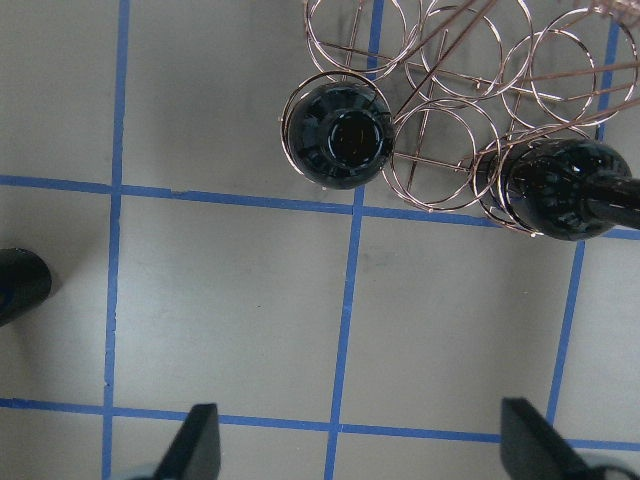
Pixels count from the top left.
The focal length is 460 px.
Compared to 40 millimetres, is the bottle at 341,127 wider? (Y/N) Y.
At what distance from the camera does the bottle at 341,127 appear? [millimeters] Roughly is fine. Around 207 millimetres.
